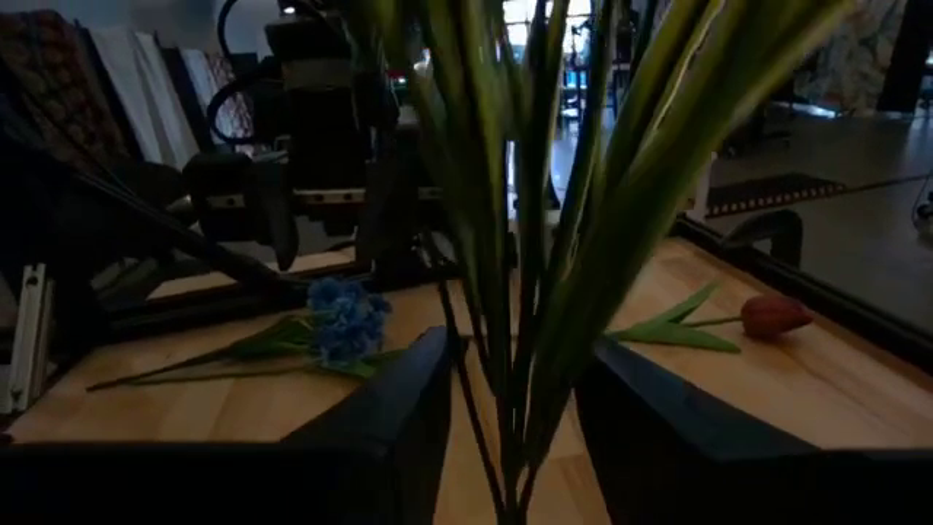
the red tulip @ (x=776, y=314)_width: 32 mm
